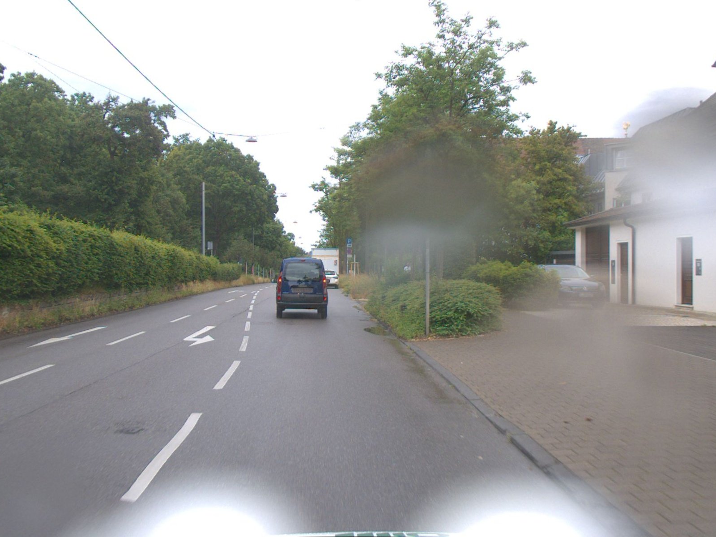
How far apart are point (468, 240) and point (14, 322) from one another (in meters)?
21.9

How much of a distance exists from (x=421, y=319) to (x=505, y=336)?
7.07 feet

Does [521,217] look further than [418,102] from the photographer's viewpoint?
Yes

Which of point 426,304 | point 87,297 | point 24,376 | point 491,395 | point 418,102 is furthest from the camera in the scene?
point 87,297

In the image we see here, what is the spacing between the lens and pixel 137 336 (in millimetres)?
15944

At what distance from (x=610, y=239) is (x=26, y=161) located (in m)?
32.1

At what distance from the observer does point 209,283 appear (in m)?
50.0

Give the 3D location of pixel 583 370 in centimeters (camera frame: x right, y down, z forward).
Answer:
(306, 132, 983)

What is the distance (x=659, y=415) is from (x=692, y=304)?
1834 centimetres

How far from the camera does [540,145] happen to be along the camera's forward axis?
40.6 meters

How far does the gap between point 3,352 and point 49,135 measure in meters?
32.0

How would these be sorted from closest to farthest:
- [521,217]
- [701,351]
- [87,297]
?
[701,351]
[87,297]
[521,217]

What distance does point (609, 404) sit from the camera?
7586mm

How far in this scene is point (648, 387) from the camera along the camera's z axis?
8.36m

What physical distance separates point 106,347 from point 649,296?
2013cm

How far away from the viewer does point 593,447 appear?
5976mm

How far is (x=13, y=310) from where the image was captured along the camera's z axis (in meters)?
18.2

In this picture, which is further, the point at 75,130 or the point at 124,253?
the point at 75,130

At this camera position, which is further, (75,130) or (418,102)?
(75,130)

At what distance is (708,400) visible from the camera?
24.7ft

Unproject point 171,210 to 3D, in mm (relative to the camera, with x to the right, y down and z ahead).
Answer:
(-17386, -5101, 67192)

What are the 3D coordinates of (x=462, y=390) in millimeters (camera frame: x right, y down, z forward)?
(1323, 1476, 9207)

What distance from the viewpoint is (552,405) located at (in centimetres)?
779
